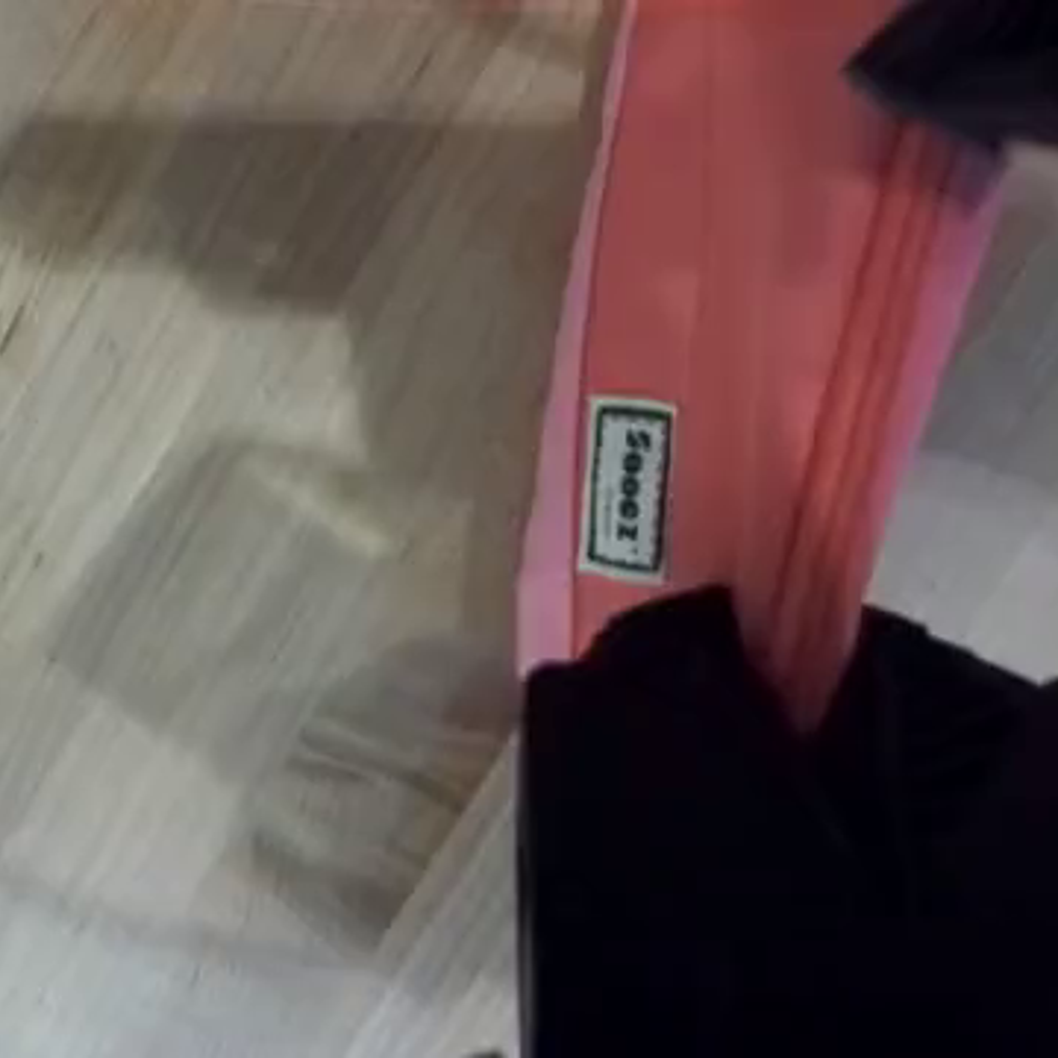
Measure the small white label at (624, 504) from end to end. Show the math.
True size ≈ 3.3 cm
Edges: (620, 576), (632, 400)
Size in pixels = sqrt((632 - 620)^2 + (576 - 400)^2) = 176 px
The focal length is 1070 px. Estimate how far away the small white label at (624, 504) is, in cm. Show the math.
Depth = focal length * true size / size in pixels = 1070 * 3.3 / 176 = 20.1 cm
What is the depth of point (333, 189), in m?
0.237
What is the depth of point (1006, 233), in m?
0.266
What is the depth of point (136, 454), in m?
0.239
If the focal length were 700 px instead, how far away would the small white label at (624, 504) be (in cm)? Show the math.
Depth = focal length * true size / size in pixels = 700 * 3.3 / 176 = 13.1 cm
